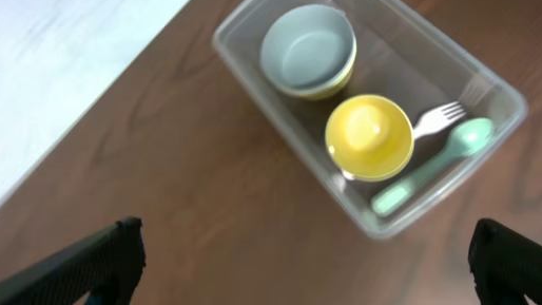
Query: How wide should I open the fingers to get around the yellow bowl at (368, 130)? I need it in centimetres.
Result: 9.2 centimetres.
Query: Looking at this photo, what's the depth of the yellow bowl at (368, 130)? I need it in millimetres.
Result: 395 millimetres.
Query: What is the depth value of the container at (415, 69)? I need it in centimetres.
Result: 44.8 centimetres.
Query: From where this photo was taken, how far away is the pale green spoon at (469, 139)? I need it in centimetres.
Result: 37.6 centimetres.
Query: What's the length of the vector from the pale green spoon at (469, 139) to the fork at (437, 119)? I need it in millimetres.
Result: 50 millimetres.
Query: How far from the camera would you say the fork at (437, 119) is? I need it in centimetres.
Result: 41.6 centimetres.
